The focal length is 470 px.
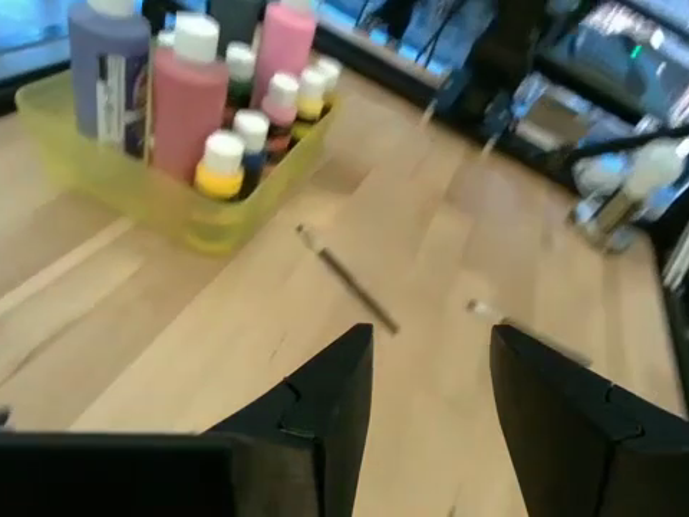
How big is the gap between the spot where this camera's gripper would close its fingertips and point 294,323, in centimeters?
28.0

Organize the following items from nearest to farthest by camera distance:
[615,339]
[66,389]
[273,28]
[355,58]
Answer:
[66,389]
[273,28]
[615,339]
[355,58]

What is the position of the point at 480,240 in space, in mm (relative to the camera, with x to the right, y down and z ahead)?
(162, -21, 542)

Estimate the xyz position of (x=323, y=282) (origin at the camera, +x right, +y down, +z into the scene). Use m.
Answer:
(-0.017, 0.021, 0.420)

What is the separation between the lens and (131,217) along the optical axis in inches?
15.76

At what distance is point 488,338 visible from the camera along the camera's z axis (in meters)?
0.44

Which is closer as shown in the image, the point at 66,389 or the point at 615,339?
the point at 66,389

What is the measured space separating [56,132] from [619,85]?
109.2 cm

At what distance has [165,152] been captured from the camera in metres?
0.36

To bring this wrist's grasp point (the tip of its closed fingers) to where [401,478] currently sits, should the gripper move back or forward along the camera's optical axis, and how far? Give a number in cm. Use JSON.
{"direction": "forward", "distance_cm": 21.0}

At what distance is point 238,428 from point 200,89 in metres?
0.31

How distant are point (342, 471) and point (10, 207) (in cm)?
39.8

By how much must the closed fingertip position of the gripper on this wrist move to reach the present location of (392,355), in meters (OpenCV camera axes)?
(0.021, 0.061, 0.279)

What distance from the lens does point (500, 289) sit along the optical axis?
1.616 feet

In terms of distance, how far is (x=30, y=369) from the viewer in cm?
29.8

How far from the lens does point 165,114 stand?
34.4cm

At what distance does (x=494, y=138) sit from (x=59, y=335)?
617 millimetres

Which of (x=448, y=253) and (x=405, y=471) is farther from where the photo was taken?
(x=448, y=253)

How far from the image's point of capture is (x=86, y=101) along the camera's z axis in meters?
0.36

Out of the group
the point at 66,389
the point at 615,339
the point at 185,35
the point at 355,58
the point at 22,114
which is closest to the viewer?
the point at 66,389

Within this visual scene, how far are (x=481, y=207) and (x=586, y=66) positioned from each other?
67.2 cm

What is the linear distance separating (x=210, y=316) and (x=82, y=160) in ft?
0.50

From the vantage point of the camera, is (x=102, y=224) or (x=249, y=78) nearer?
(x=102, y=224)

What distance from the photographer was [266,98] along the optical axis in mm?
445

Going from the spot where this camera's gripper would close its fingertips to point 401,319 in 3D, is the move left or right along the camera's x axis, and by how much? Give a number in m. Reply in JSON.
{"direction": "right", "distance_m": 0.032}

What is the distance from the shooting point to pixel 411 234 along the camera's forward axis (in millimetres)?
508

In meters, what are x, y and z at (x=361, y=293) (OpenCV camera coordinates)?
(0.016, 0.032, 0.422)
